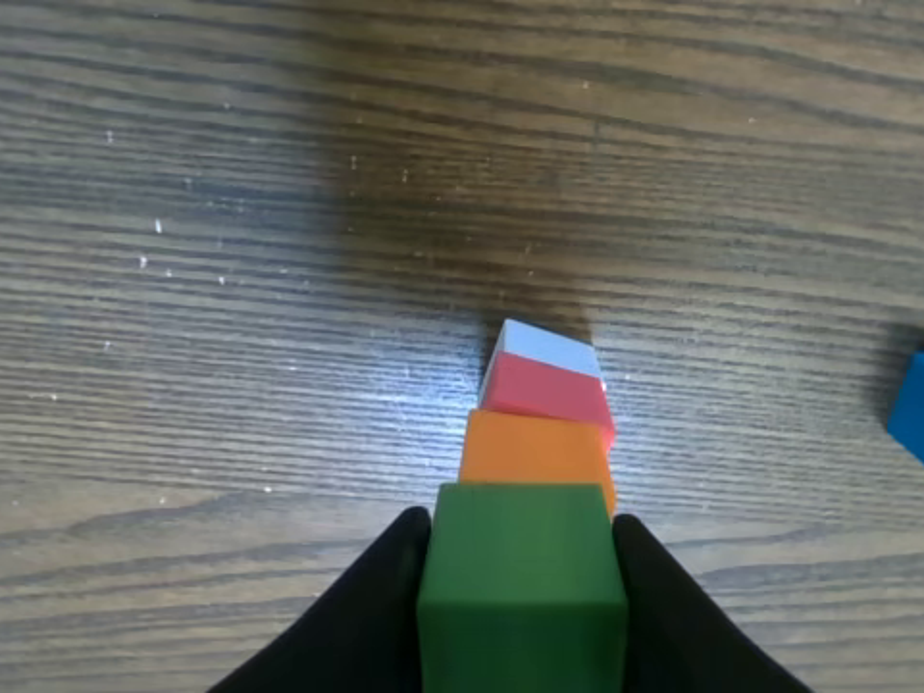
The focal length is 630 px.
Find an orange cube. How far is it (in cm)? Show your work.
Pixel: (520, 449)
Edge pixels: (466, 440), (609, 470)
Apparent span = sqrt((609 - 466)^2 + (470 - 440)^2) = 146 px
Physical span ≈ 2.6 cm
Distance = focal length * physical span / apparent span = 630 * 2.6 / 146 = 11.2 cm
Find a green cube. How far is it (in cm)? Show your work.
Pixel: (524, 607)
Edge pixels: (422, 588), (622, 588)
Apparent span = 622 - 422 = 200 px
Physical span ≈ 2.6 cm
Distance = focal length * physical span / apparent span = 630 * 2.6 / 200 = 8.2 cm
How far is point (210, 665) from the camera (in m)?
0.216
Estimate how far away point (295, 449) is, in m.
0.186
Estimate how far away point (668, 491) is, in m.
0.192
